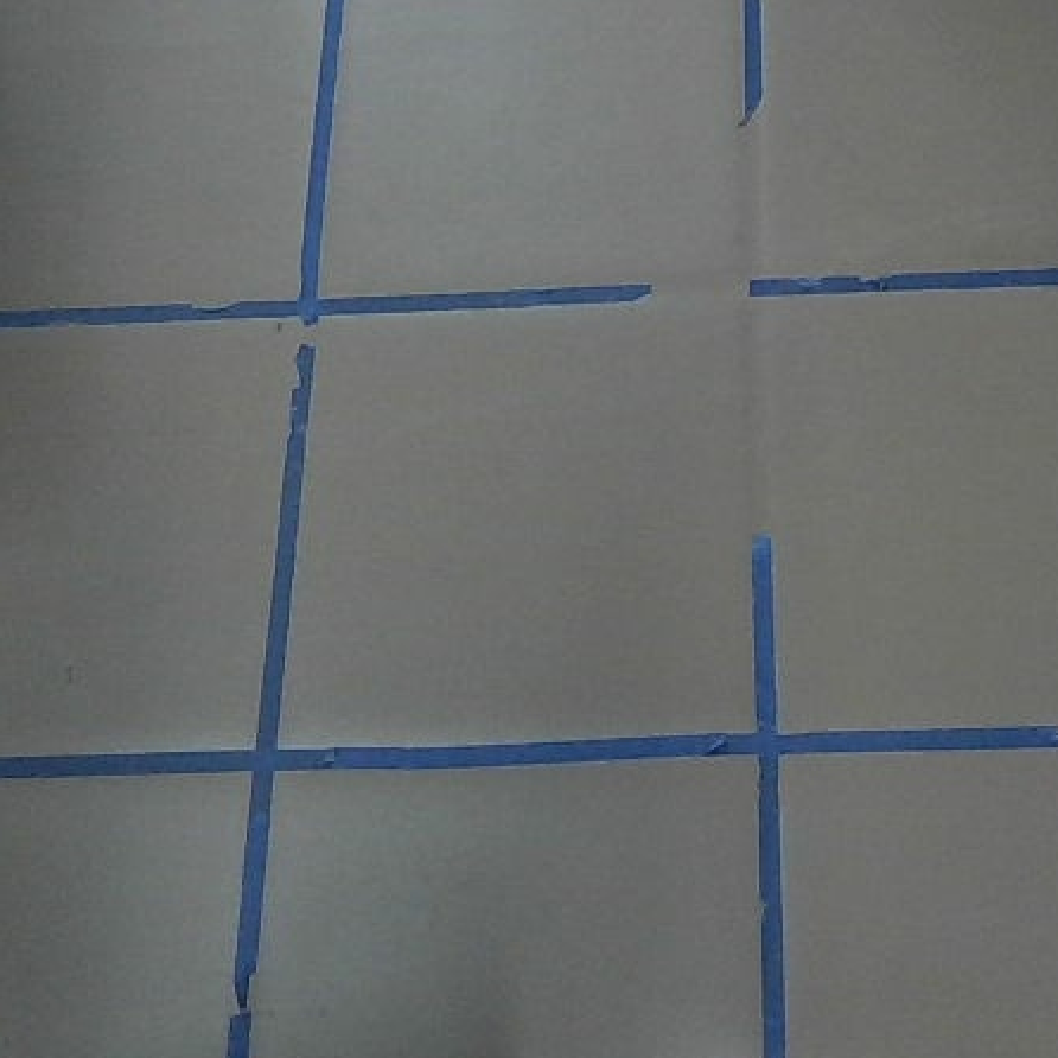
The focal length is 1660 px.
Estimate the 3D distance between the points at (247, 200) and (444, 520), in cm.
22.5
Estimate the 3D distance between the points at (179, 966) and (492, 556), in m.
0.233
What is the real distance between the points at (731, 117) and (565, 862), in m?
0.407
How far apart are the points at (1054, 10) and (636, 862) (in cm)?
51.7
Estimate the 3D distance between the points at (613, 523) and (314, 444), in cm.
16.4
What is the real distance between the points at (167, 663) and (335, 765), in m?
0.102
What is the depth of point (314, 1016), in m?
0.746
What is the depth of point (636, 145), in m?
0.922
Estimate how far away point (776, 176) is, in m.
0.910
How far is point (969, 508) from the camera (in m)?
0.829
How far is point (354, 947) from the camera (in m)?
0.757
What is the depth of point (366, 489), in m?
0.851
